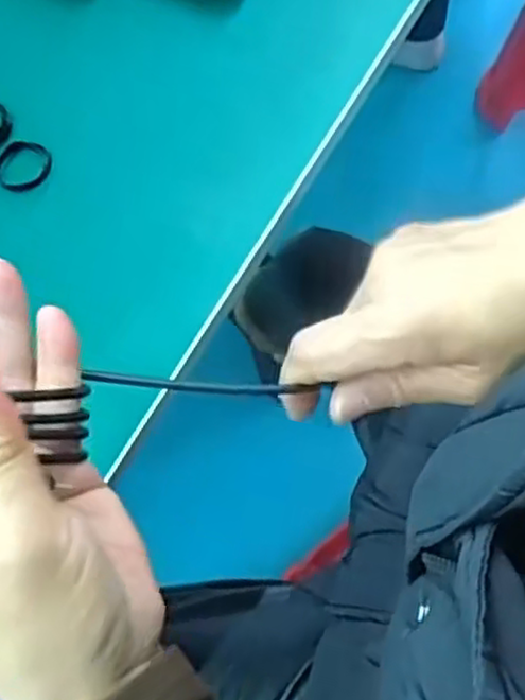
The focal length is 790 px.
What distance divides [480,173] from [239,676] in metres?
0.94

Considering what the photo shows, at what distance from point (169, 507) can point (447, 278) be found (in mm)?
600

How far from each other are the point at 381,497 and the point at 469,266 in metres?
0.20

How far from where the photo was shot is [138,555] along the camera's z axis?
267 millimetres

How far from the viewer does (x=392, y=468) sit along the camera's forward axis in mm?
444

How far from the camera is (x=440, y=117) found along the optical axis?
1225mm

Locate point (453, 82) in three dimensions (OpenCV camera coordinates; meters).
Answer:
(0.292, -0.404, 1.211)

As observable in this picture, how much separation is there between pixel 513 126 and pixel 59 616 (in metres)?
1.15

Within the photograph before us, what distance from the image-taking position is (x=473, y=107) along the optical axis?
4.021 feet

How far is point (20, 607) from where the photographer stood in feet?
0.71

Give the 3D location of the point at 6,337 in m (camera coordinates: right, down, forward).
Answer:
(-0.085, -0.003, 0.273)

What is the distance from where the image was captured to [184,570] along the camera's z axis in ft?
2.70

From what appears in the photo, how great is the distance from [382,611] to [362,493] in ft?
0.29

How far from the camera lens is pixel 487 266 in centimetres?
27.8

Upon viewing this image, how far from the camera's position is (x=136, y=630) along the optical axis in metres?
0.25

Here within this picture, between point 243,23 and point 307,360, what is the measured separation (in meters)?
0.23

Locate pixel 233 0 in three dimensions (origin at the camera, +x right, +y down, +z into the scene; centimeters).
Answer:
(-1.4, -18.6, 43.6)

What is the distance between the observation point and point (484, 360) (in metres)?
0.28
